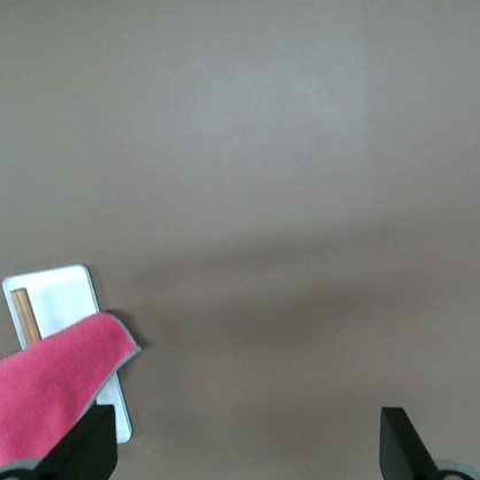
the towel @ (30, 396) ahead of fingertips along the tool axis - 11in
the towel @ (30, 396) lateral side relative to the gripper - left
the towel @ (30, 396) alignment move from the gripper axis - left: 9in, down: 4in
